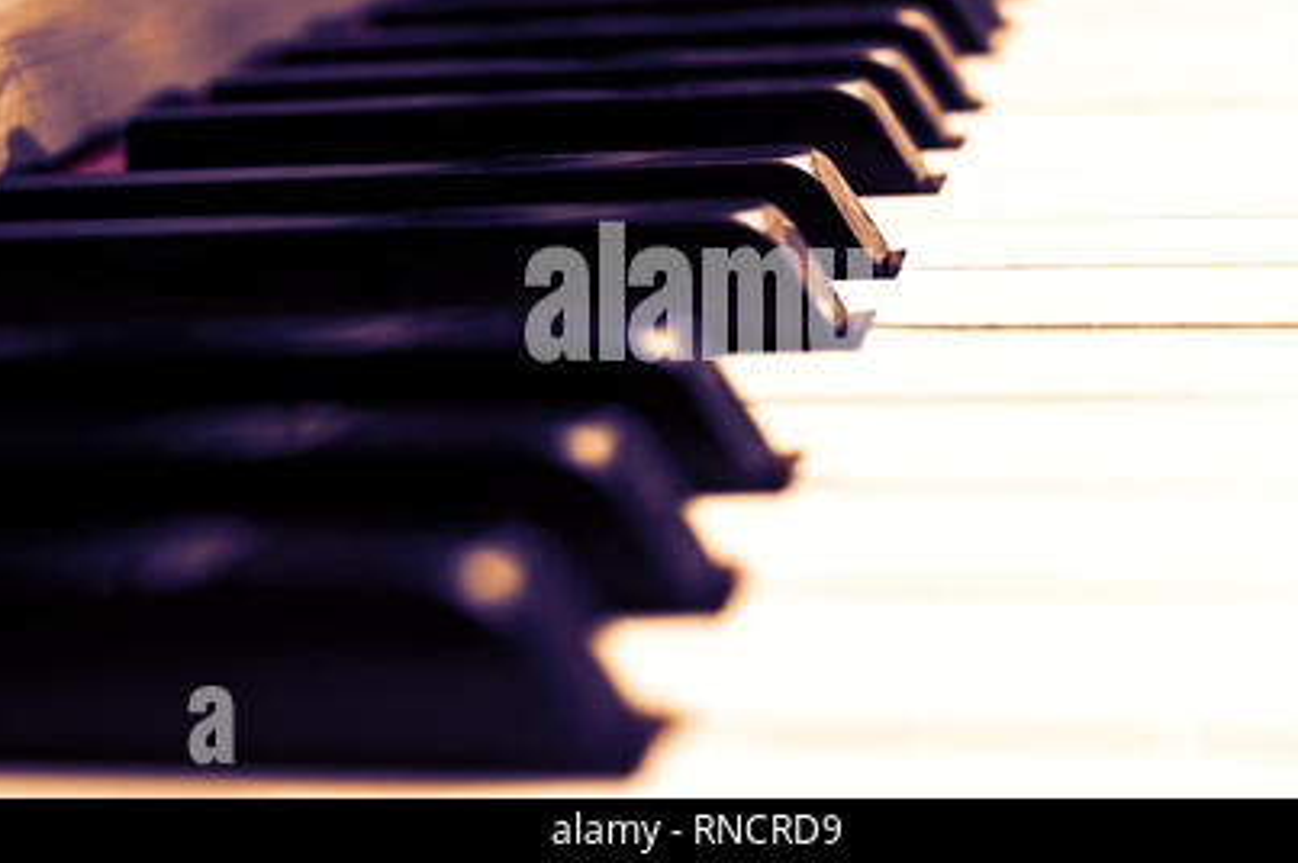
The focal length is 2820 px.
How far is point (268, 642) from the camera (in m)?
0.208
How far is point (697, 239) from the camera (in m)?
0.273
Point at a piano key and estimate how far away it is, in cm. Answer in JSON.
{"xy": [545, 127], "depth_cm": 31.9}
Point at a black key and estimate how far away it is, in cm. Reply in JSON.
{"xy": [465, 188], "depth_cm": 29.5}
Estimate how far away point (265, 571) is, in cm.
20.9
